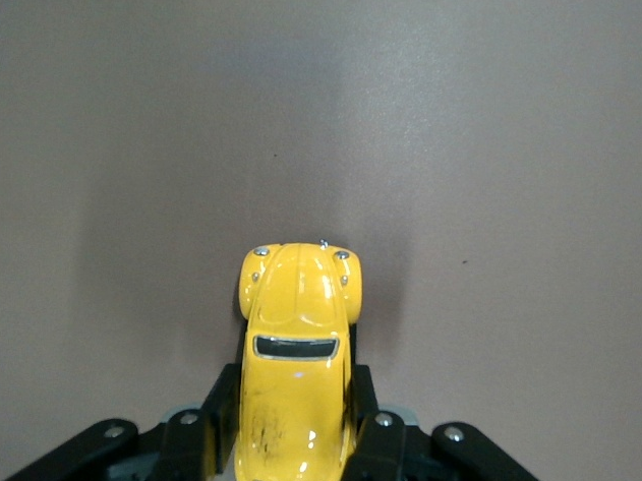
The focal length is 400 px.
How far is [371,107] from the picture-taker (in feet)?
0.578

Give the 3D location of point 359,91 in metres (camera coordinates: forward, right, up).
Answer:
(0.177, 0.017, 0.067)

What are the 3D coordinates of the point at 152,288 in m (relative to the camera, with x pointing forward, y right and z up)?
(0.165, -0.071, -0.020)

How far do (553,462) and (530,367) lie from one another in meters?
0.042

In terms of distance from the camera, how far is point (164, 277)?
0.165 metres

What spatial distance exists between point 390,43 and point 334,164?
6.3cm

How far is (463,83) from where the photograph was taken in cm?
18.0

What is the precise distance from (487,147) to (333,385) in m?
0.126

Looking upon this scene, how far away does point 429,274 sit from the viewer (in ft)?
0.564

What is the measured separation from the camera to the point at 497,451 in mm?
99

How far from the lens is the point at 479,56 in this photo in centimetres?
18.1

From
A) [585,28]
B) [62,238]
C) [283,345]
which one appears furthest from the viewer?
[585,28]

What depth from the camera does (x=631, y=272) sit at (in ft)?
0.580

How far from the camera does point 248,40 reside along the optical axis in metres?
0.176

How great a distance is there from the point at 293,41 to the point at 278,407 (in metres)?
0.152

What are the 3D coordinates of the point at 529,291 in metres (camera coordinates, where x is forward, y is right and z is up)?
(0.174, 0.093, -0.023)

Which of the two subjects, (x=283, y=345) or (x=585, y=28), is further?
(x=585, y=28)

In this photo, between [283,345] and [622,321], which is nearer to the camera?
[283,345]

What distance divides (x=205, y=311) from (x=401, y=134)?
11.5cm

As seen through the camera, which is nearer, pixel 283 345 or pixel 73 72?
pixel 283 345

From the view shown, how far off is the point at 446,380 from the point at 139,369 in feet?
0.424

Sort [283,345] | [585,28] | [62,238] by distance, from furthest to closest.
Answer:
[585,28]
[62,238]
[283,345]

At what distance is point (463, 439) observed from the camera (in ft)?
0.338
